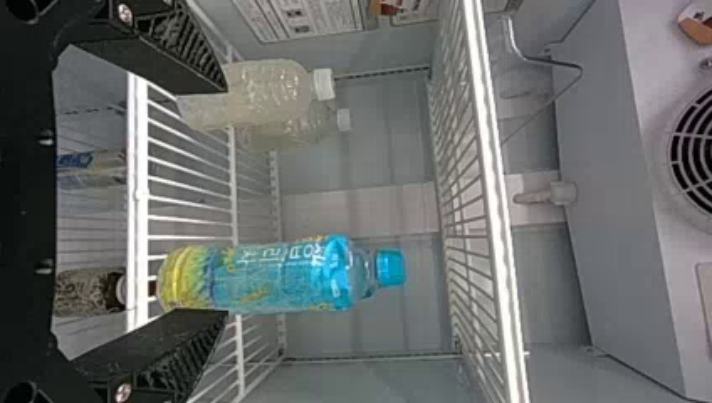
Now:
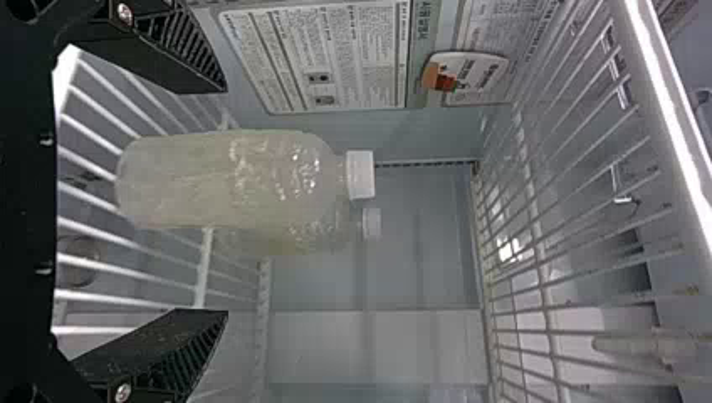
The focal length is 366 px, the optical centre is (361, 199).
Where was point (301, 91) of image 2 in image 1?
[283, 24]
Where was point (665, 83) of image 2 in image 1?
[475, 19]
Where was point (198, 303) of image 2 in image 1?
[233, 183]
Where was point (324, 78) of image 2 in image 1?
[298, 12]
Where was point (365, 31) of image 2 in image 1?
out of view
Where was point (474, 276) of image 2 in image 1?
[431, 156]
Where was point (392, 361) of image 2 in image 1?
[371, 222]
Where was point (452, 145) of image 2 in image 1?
[407, 55]
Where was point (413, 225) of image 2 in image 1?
[384, 123]
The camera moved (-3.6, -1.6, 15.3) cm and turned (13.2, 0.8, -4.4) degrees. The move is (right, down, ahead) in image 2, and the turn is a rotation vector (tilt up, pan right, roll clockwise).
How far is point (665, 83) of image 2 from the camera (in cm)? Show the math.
In image 1: (475, 19)
Lens distortion: small
Without the rotation = (475, 19) rotated by (-13.2, -0.8, 4.4) degrees = (470, 123)
Disparity in x = 470 - 665 = -195 px
Pixels from centre = 470 - 361 = 109 px
Depth = (focal length * move right - pixels from centre * move ahead) / disparity = (366 * (-3.6) - 109 * 15.3) / (-195) = (-1317.6 - 1667.7) / (-195) = -2985.3 / (-195) = 15.3 cm
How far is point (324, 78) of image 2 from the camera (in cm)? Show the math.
In image 1: (298, 12)
Lens distortion: small
Without the rotation = (298, 12) rotated by (-13.2, -0.8, 4.4) degrees = (309, 104)
Disparity in y = 104 - 78 = 26 px
Pixels from centre = 104 - 199 = -95 px
Depth = (focal length * move down - pixels from centre * move ahead) / disparity = (366 * (-1.6) - (-95) * 15.3) / 26 = (-585.6 - (-1453.5)) / 26 = 867.9 / 26 = 33.4 cm
